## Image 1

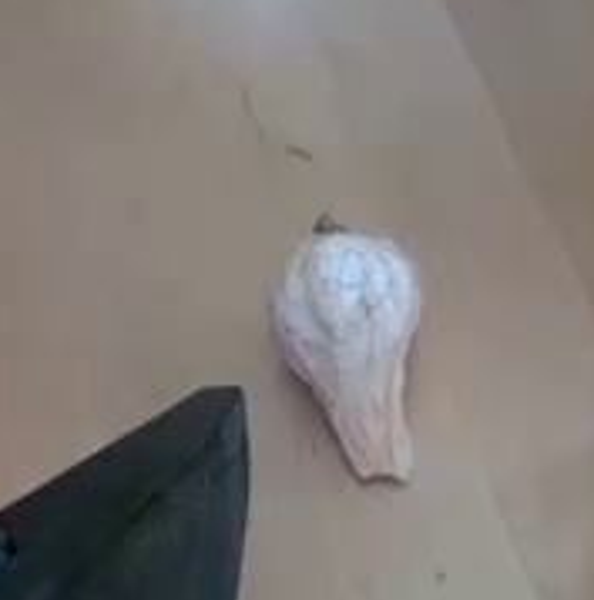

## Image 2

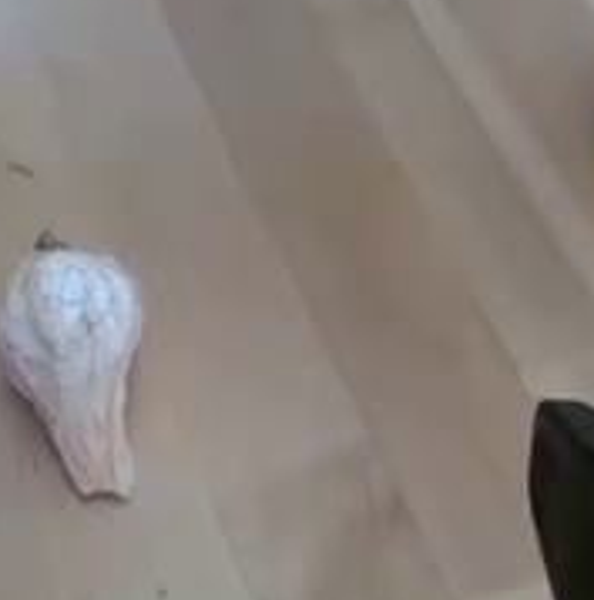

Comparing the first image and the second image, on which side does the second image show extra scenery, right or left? Right.
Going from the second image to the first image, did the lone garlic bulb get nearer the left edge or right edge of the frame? Right edge.
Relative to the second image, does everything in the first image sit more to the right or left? Right.
